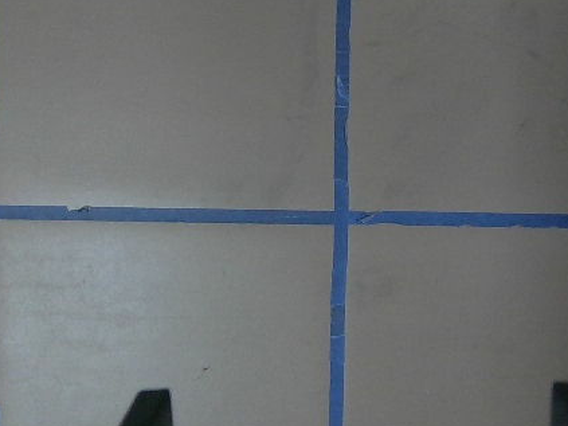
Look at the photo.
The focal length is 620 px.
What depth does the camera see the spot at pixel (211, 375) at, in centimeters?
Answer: I'd say 45.4 cm.
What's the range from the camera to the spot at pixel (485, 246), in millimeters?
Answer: About 433 mm.
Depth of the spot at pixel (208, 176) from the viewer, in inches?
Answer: 17.1 in from the camera.
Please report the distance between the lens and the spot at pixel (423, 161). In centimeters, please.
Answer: I'd estimate 42.7 cm.
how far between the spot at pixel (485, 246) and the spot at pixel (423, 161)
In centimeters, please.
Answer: approx 7.4 cm
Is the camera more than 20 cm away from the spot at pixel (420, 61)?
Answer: yes
